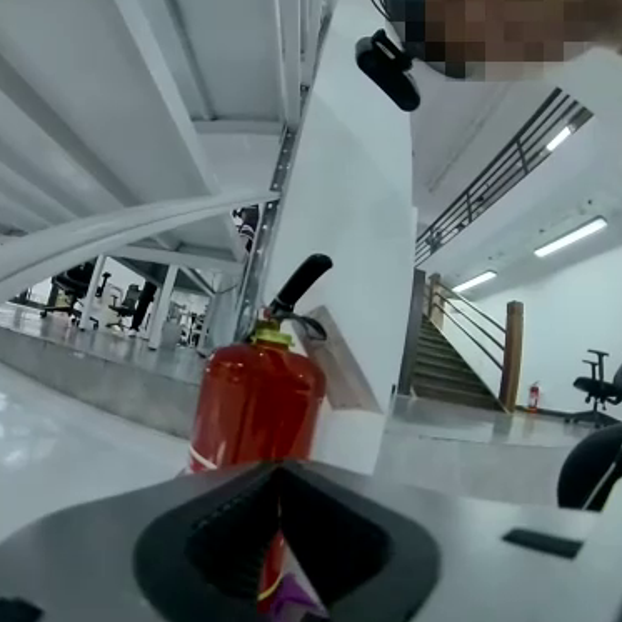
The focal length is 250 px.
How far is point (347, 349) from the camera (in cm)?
23.4
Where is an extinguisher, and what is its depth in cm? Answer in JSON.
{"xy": [262, 391], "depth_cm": 21.4}
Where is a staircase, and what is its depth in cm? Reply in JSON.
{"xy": [444, 377], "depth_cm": 269.5}
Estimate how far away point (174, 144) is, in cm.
20.4
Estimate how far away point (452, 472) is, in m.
0.485
